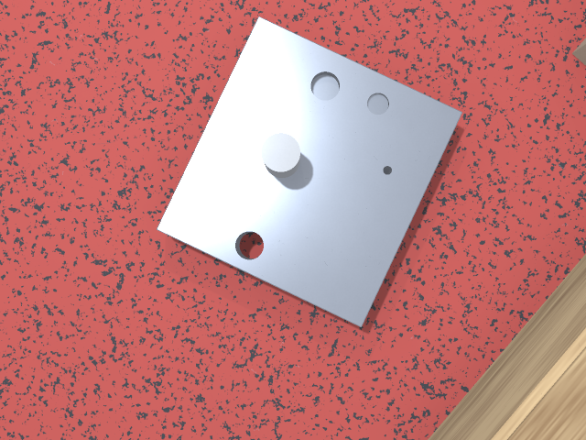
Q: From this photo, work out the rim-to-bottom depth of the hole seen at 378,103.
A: 3 millimeters
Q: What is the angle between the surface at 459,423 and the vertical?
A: 0°
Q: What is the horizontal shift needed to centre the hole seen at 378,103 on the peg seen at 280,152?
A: 61 millimeters
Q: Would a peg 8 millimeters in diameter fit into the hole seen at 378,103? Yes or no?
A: Yes
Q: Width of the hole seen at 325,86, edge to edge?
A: 16 millimeters
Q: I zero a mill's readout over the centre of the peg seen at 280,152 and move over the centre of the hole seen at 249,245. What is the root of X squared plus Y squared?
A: 50 millimeters
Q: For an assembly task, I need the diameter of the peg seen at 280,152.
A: 20 millimeters
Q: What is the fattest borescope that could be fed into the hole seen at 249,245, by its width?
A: 16 millimeters
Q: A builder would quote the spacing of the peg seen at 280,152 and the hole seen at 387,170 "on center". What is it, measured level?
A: 58 millimeters
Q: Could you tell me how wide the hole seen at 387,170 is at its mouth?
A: 5 millimeters
